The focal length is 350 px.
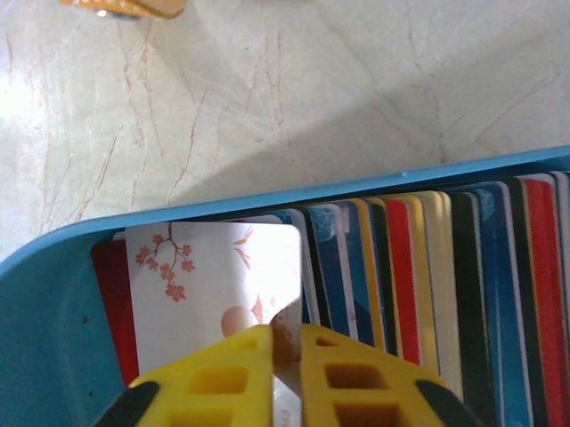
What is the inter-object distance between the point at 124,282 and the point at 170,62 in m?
0.072

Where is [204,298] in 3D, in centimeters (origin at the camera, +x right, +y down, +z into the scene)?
(-2.2, 2.4, 9.9)

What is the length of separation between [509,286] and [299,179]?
0.073 m

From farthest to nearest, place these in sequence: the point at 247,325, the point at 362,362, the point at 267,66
the point at 267,66 → the point at 247,325 → the point at 362,362

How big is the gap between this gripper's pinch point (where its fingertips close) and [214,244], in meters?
0.034

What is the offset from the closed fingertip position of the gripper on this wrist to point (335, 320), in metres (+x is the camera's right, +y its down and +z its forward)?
(0.014, -0.005, 0.005)

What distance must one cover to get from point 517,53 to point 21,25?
6.79 inches

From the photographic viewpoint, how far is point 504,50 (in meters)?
0.131

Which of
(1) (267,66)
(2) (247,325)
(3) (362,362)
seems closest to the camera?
(3) (362,362)

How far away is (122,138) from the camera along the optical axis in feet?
0.376

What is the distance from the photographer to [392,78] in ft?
0.413

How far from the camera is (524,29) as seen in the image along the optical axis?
0.432 feet

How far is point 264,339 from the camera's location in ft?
0.266

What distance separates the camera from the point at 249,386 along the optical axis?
0.205ft

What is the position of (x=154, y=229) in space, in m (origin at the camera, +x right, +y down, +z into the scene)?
(-0.036, 0.004, 0.099)

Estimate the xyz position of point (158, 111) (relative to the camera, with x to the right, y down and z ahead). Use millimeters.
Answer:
(-41, -34, 115)

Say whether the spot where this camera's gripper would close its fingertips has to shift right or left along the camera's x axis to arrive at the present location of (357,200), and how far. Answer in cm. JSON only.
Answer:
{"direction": "right", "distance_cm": 1.9}

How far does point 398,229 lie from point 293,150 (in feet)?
0.151

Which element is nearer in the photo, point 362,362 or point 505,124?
point 362,362

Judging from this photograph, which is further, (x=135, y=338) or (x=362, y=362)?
(x=135, y=338)

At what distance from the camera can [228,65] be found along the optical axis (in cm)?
11.7

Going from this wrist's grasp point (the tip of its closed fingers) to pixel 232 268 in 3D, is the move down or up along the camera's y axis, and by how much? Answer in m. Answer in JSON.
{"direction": "up", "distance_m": 0.020}

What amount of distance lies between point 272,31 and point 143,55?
0.142 feet

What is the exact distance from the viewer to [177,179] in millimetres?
118

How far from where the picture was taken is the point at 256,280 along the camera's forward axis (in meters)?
0.094

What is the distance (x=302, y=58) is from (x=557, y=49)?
0.101m

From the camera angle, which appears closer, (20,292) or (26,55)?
(20,292)
